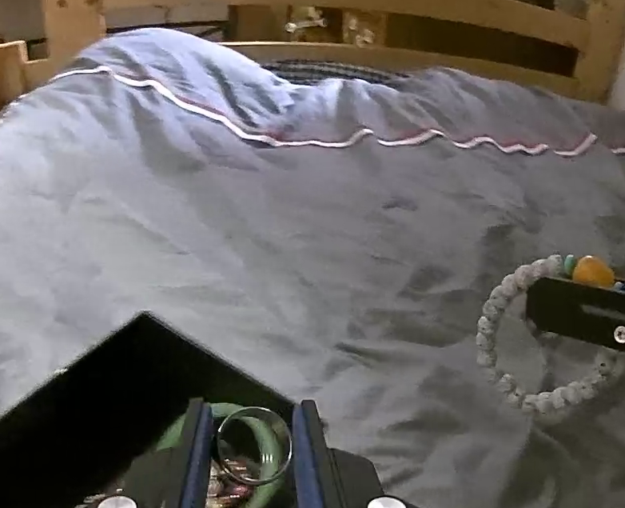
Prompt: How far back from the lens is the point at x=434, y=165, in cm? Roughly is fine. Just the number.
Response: 53

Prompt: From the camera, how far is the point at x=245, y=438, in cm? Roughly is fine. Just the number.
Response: 26

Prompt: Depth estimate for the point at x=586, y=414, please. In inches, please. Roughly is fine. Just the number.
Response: 12

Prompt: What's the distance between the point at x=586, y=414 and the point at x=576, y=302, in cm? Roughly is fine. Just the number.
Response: 21

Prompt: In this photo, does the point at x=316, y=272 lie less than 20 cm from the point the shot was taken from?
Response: no

